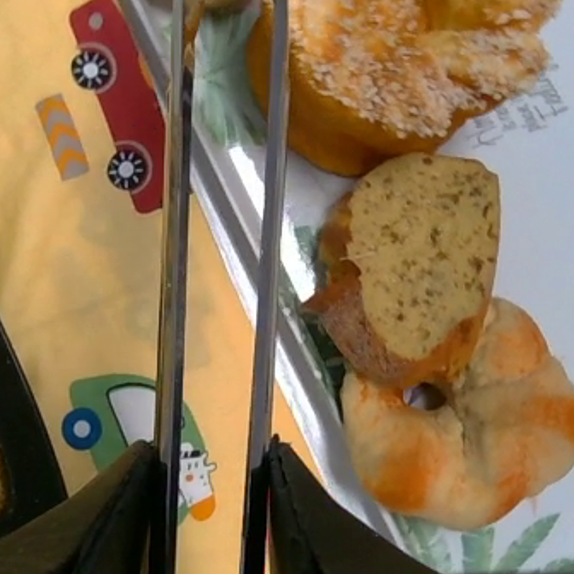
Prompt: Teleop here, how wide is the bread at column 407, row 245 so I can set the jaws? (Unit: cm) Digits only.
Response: 7.7

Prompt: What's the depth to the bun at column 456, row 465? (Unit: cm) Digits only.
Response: 28.7

